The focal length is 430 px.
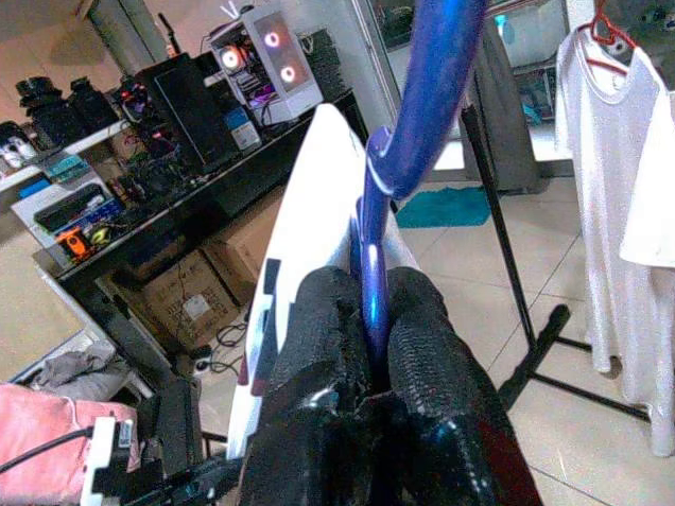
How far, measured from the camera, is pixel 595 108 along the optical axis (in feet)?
2.09

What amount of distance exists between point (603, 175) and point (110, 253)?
1.31 metres

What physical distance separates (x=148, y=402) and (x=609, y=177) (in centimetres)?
107.4

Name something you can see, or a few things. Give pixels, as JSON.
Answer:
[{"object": "blue hanger", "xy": [373, 285]}]

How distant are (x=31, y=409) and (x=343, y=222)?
3.187 feet

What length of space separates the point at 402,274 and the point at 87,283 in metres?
1.45

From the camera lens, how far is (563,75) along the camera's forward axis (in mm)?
705

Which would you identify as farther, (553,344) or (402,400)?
(553,344)

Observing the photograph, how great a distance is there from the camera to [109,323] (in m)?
1.45

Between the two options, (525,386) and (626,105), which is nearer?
(626,105)

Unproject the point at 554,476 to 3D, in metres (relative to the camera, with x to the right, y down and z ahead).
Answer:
(0.451, 0.465, 0.890)

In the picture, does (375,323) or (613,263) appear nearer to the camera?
(375,323)

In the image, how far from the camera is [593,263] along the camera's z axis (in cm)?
83.2

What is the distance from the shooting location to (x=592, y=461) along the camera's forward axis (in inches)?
34.61

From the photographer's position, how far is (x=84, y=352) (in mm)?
1506

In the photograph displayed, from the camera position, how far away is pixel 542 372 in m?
1.09

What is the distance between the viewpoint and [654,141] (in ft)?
1.67

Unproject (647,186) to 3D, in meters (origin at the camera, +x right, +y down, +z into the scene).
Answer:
(0.389, -0.084, 0.530)
